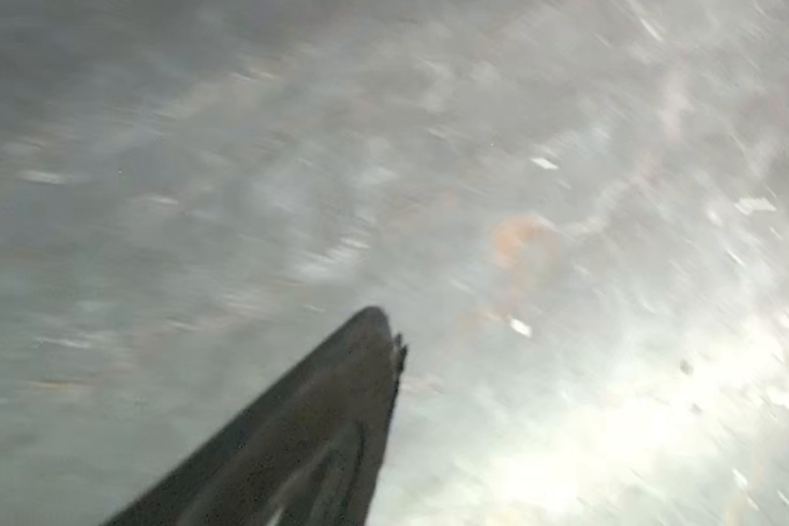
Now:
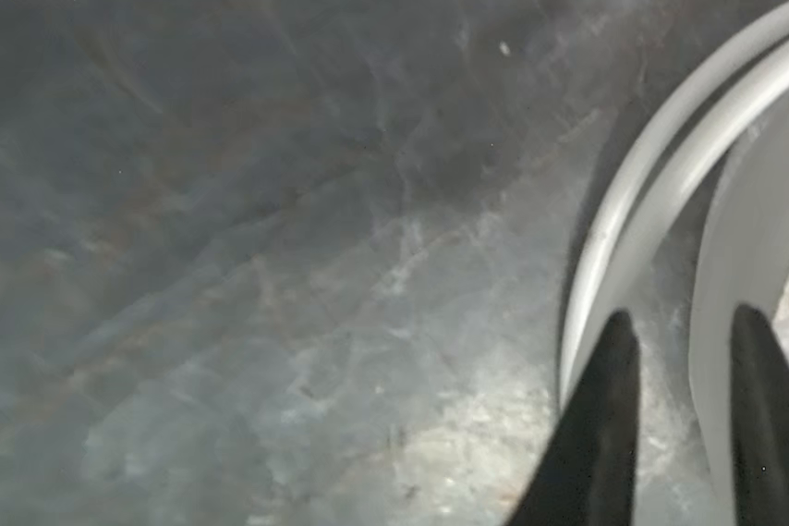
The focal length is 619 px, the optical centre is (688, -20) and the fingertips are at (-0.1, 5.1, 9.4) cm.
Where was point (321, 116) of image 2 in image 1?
[387, 3]
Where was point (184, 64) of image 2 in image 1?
out of view
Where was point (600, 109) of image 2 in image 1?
[546, 2]
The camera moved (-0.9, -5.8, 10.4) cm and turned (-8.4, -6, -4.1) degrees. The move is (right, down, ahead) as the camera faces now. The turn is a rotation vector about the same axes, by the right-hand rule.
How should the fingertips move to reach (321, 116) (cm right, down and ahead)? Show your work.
Same point in image 1: (387, 3)
Lens distortion: small
With the camera's turn undone = (387, 3) rotated by (8.4, 6, 4.1) degrees = (464, -106)
Parallax in y = -106 - 116 = -222 px
Pixels from centre = -106 - (-20) = -86 px
Depth = (focal length * move down - pixels from centre * move ahead) / parallax = (619 * (-5.8) - (-86) * 10.4) / (-222) = (-3590.2 - (-894.4)) / (-222) = -2695.8 / (-222) = 12.1 cm
Right of the camera: about -7.1 cm
Down from the camera: about 2.5 cm
Offset = (right, down, depth) - fingertips = (-7.1, 2.5, 12.1) - (-0.1, 5.1, 9.4) = (-7.0, -2.6, 2.7) cm
If I closed now, would that point be between the fingertips? no
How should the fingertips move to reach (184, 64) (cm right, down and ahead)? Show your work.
Same point in image 1: out of view, so can't triangulate
Depth: about 11.9 cm
Right of the camera = (x - centre x) * depth / focal length = (184 - 688) * 11.9 / 619 = -9.7 cm
Down from the camera = (y - centre y) * depth / focal length = (64 - (-20)) * 11.9 / 619 = 1.6 cm
Offset = (right, down, depth) - fingertips = (-9.7, 1.6, 11.9) - (-0.1, 5.1, 9.4) = (-9.6, -3.5, 2.5) cm
If I closed now, would that point be between the fingertips? no
